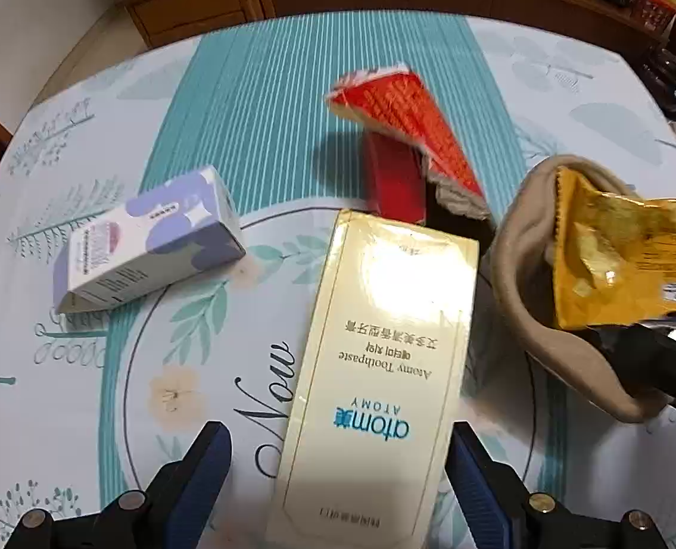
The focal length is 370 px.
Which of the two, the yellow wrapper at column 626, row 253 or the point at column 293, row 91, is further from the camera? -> point at column 293, row 91
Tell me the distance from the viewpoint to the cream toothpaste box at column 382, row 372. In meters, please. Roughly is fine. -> 0.10
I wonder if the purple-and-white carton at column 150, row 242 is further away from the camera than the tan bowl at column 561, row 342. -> Yes
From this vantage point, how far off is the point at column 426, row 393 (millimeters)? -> 101
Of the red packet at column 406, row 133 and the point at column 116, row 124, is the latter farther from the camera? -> Yes
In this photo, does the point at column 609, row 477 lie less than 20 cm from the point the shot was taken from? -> Yes
